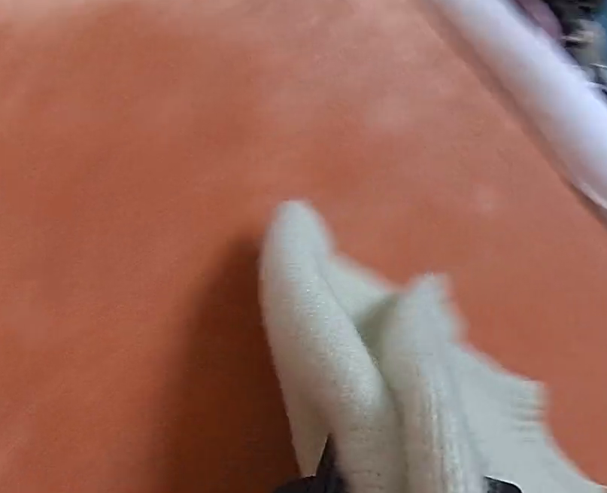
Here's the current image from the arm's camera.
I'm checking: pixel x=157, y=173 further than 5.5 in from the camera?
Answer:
Yes.
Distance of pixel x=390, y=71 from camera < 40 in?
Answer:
Yes.
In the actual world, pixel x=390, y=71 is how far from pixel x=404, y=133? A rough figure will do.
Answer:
About 5 in.
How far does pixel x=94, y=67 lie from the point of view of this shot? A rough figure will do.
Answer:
About 9 in.
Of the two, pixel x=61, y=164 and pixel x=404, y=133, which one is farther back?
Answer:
Pixel x=404, y=133.
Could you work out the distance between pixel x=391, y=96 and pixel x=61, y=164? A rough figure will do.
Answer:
About 14 in.
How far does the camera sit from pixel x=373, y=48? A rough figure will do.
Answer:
About 20 in.
